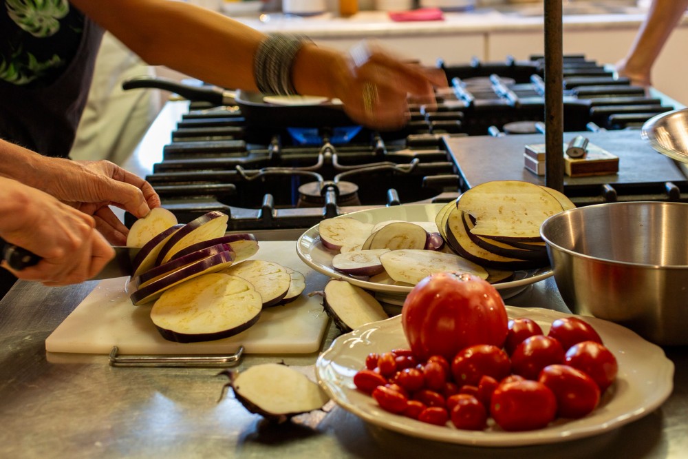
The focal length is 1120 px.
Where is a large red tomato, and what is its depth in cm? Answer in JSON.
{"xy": [453, 315], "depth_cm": 98.3}
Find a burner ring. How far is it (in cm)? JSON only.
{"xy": [317, 191], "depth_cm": 158.6}
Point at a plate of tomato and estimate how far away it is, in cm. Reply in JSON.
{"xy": [607, 416], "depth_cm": 90.2}
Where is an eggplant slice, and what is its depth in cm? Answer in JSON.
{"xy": [276, 391], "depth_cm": 98.3}
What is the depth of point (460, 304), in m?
0.986
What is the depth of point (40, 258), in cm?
107.0
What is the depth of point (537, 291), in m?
1.223
